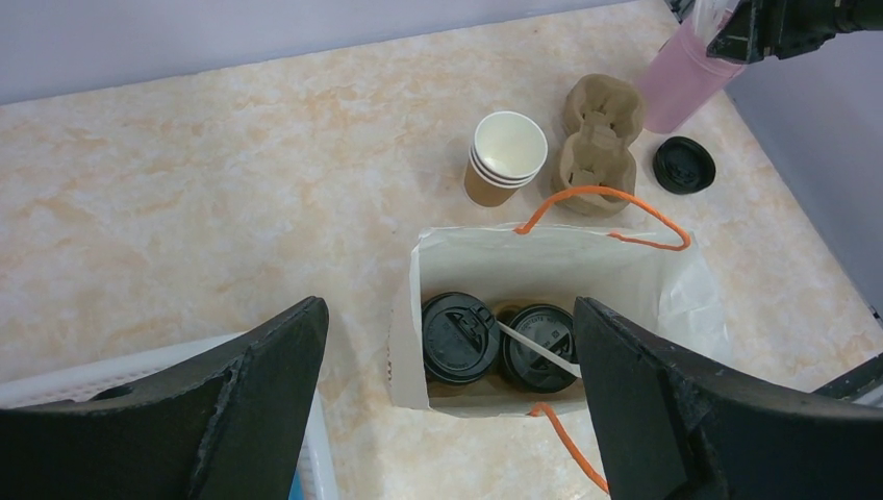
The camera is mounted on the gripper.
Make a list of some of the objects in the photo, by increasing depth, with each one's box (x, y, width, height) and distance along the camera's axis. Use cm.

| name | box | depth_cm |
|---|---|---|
| white paper bag | [388, 224, 343, 192] | 36.2 |
| black plastic lid | [422, 293, 79, 92] | 43.0 |
| black plastic lid | [501, 304, 76, 90] | 45.6 |
| white paper cup | [473, 111, 75, 70] | 52.6 |
| brown cardboard cup carrier | [552, 74, 93, 143] | 67.4 |
| black plastic lid | [653, 136, 63, 59] | 69.2 |

